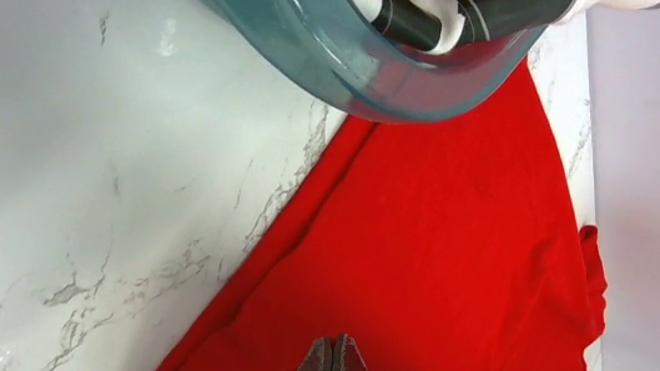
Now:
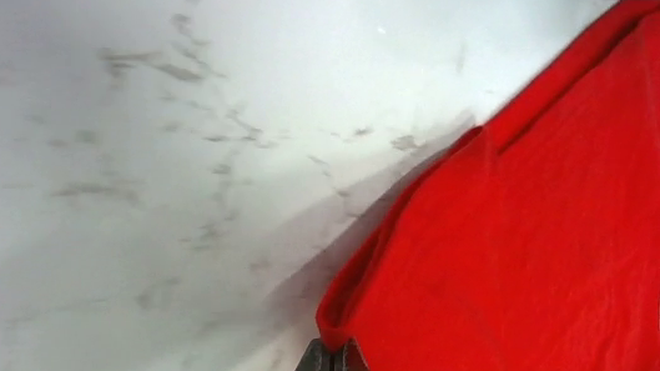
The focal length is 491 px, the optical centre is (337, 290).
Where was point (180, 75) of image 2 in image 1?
out of view
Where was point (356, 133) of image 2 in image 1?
out of view
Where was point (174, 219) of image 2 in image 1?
out of view
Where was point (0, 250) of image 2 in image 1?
out of view
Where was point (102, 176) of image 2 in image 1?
out of view
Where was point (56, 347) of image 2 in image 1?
out of view
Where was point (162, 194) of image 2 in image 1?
out of view
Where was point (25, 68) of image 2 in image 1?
out of view
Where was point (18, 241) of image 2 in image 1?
out of view
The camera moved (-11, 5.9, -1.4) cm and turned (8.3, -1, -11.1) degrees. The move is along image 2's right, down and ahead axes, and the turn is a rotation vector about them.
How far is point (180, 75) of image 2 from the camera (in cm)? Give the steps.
Same point in image 1: out of view, so can't triangulate
Depth by eye ≈ 11.4 cm
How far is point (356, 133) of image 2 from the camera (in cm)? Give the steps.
Same point in image 1: out of view, so can't triangulate
Depth by eye ≈ 15.6 cm
